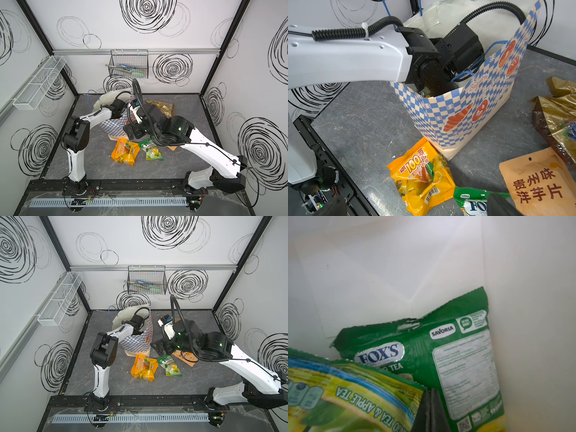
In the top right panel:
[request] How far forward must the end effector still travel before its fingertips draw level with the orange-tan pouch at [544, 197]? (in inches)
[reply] 6.5 in
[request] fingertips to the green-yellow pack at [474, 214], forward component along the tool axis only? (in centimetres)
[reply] 13.8 cm
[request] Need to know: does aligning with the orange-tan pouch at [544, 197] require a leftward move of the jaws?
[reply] No
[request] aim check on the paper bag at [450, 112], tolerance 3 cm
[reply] No
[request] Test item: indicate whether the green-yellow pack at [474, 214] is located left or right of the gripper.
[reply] Right
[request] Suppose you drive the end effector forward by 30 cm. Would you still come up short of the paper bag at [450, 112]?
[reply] No
